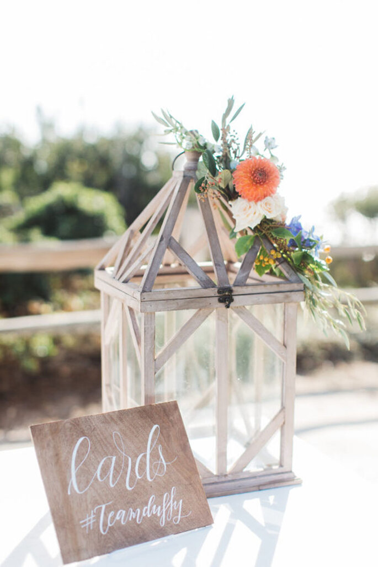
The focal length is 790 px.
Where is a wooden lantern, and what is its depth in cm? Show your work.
Pixel: (202, 336)
Edge pixels: (152, 200), (259, 486)
Size in the image = √((259 - 152)² + (486 - 200)²) = 305 px
True size ≈ 45.8 cm
Distance = focal length · true size / size in the image = 790 · 45.8 / 305 = 118.6 cm
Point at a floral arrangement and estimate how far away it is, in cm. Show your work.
Pixel: (265, 213)
Edge pixels: (163, 110), (349, 343)
Size in the image = √((349 - 163)² + (343 - 110)²) = 298 px
True size ≈ 42.2 cm
Distance = focal length · true size / size in the image = 790 · 42.2 / 298 = 111.9 cm
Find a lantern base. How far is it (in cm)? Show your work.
Pixel: (249, 484)
Edge pixels: (204, 488), (301, 479)
Size in the image = √((301 - 204)² + (488 - 479)²) = 97 px
True size ≈ 14.1 cm
Distance = focal length · true size / size in the image = 790 · 14.1 / 97 = 114.8 cm
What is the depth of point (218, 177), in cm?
111.2
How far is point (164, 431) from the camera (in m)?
1.066
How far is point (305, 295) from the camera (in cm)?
114.3
